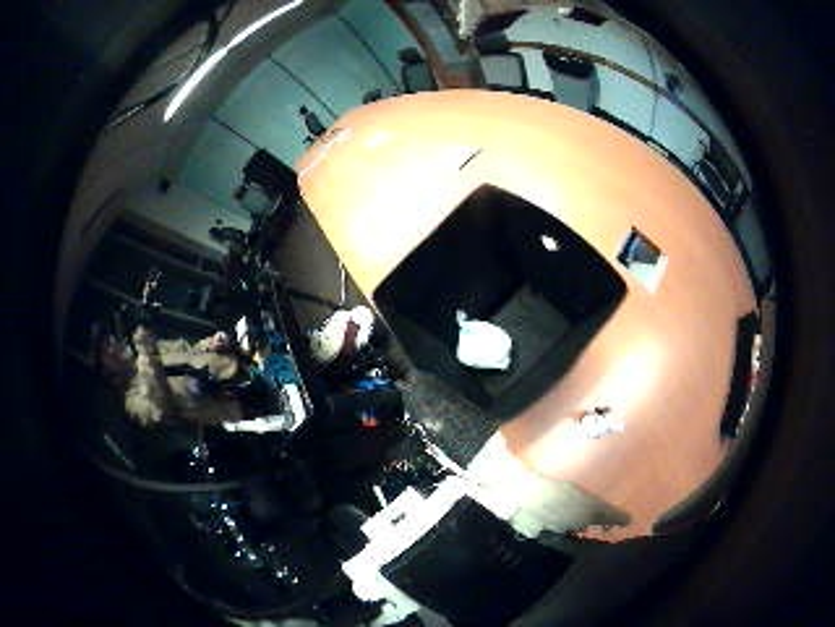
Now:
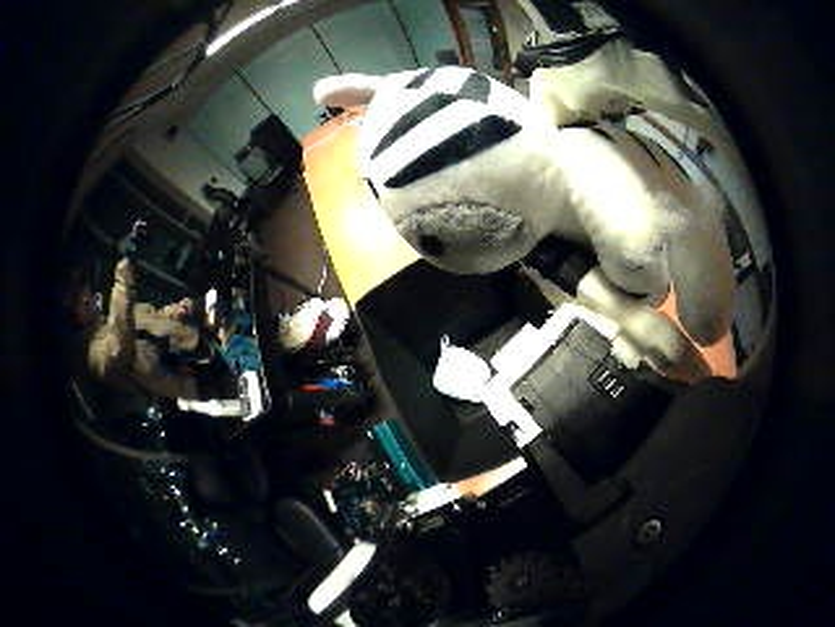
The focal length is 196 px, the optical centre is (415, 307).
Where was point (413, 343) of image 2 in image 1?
[433, 326]
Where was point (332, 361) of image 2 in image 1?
[365, 365]
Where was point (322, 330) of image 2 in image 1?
[351, 338]
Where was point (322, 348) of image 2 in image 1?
[353, 354]
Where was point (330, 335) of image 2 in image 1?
[359, 341]
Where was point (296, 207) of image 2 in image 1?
[304, 231]
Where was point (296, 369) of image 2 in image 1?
[332, 377]
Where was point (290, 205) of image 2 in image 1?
[298, 230]
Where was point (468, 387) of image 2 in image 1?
[491, 355]
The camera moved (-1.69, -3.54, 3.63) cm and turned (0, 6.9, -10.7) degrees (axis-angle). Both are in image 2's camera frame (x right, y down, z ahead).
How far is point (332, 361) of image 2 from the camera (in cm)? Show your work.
In image 1: (365, 365)
Lens distortion: small
Corrected for the turn = (365, 365) rotated by (0, -6.9, 10.7) degrees = (329, 354)
Disparity in y = 354 - 361 = -7 px, too small to triangulate
Depth by eye: about 114.4 cm
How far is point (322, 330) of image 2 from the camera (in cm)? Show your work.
In image 1: (351, 338)
Lens distortion: small
Corrected for the turn = (351, 338) rotated by (0, -6.9, 10.7) degrees = (319, 324)
Disparity in y = 324 - 330 = -6 px, too small to triangulate
Depth by eye: about 120.4 cm
